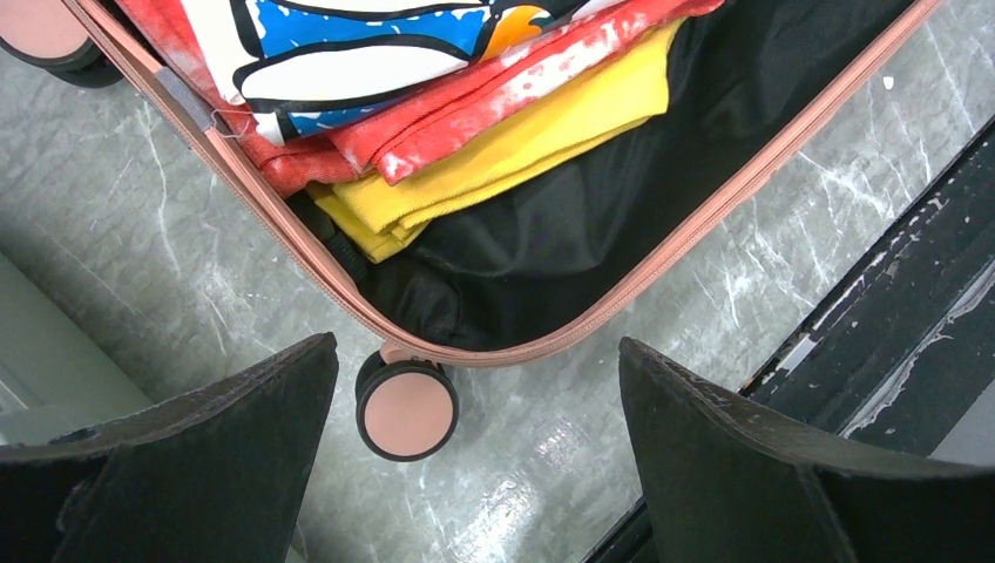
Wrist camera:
Would you say the yellow cloth located at (606,102) or the red cloth located at (422,129) is closer to the gripper's fingertips?
=> red cloth
I need the wheel located at (405,393) at the yellow cloth located at (606,102). Do I move it left or right in the picture?
=> right
If the red cloth located at (422,129) is your reference, is the wheel located at (405,393) up or down in this image?
=> down
